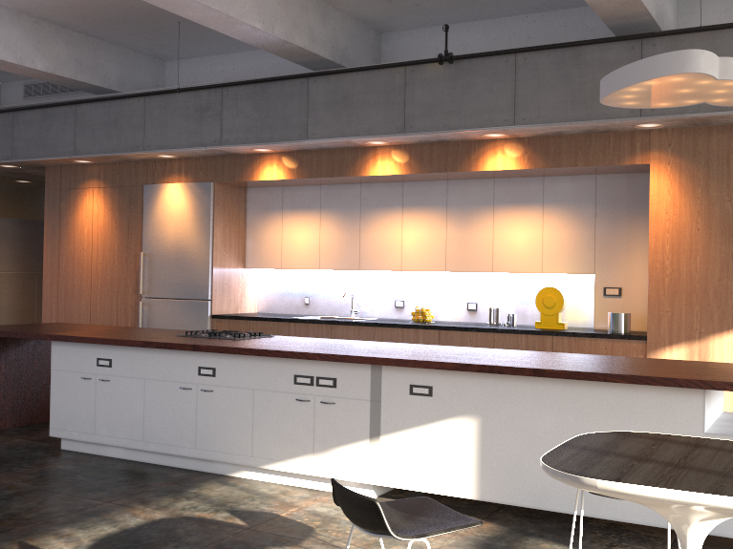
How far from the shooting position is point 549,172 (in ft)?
24.5

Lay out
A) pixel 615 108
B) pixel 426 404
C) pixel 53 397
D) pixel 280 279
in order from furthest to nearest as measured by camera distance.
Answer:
pixel 280 279 > pixel 53 397 > pixel 615 108 > pixel 426 404

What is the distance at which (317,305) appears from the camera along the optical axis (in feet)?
30.3

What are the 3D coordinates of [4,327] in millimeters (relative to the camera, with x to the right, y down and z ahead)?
(-3244, 471, 7698)

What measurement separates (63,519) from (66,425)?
2018 mm

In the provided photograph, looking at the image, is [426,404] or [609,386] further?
[426,404]

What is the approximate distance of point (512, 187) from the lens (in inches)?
311

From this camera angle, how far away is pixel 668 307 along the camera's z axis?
6679 mm

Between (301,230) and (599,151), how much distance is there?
3.41 meters

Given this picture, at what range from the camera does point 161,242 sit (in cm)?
922

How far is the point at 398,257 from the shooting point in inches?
334

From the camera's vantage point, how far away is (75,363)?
694 cm

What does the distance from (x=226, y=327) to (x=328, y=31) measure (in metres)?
3.18

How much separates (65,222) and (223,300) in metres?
2.37

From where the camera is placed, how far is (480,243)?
26.5 feet

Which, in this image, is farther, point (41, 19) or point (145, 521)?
point (41, 19)

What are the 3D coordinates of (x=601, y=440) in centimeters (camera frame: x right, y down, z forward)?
(79, 56, 281)

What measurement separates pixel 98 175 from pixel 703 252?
21.7 feet

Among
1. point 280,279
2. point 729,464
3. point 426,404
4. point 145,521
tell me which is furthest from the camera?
point 280,279

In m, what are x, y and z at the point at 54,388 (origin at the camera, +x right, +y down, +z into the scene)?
(-2.56, 0.93, 7.05)

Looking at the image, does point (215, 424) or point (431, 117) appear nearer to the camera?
point (215, 424)

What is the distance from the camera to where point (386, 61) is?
8.60 m

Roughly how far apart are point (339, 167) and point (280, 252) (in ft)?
4.72
